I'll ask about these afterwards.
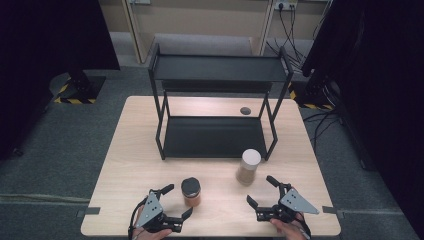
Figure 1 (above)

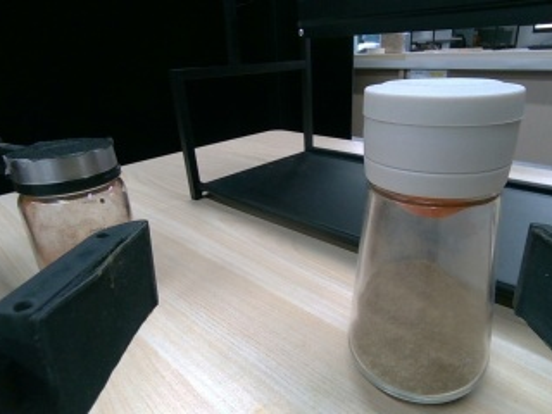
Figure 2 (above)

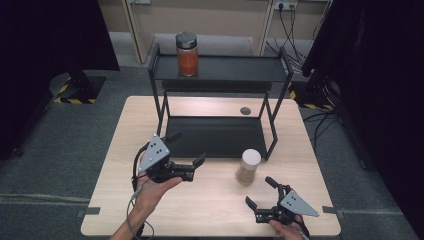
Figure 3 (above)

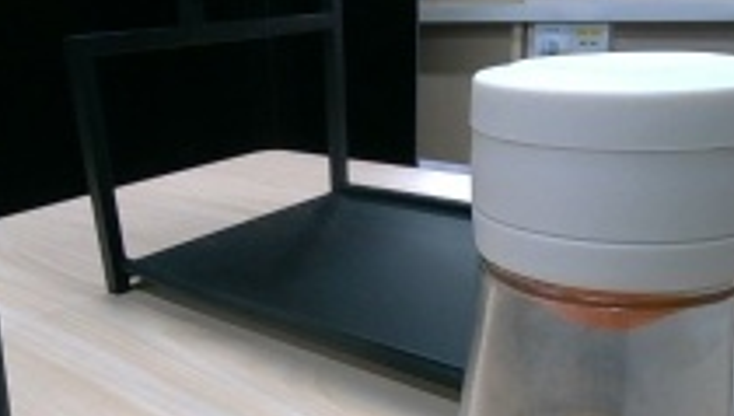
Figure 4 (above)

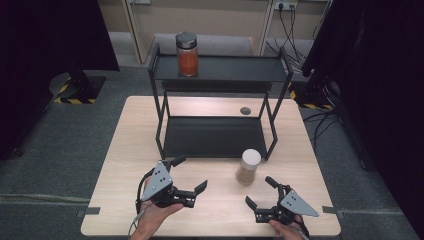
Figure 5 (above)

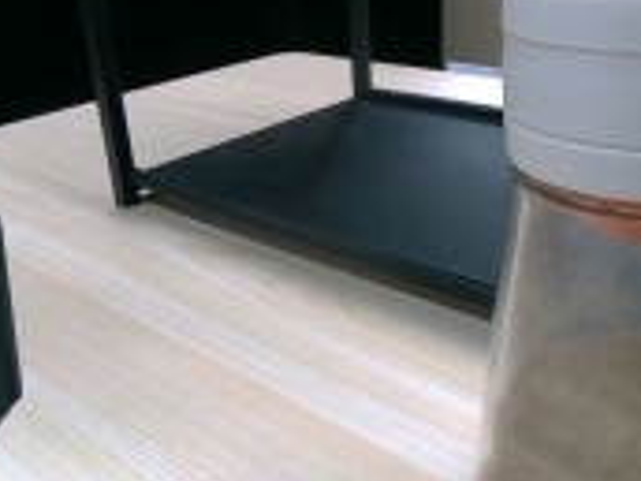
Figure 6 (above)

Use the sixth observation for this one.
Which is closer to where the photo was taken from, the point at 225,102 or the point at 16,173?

point at 16,173

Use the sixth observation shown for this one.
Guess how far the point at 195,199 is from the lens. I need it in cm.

39.4

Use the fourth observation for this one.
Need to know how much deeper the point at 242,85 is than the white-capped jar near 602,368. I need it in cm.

145.7

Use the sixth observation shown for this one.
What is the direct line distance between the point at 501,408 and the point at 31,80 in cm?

141.1

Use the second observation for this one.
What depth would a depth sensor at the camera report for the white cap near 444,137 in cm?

12.7

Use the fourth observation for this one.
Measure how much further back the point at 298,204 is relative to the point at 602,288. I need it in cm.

37.4

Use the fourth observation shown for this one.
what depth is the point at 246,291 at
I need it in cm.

37.1

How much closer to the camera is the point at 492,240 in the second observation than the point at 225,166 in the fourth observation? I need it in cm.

54.1

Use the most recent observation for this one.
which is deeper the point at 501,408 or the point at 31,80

point at 31,80

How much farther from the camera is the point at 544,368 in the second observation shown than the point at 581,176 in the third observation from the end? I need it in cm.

3.5

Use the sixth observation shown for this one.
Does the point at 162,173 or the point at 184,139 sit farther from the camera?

point at 184,139

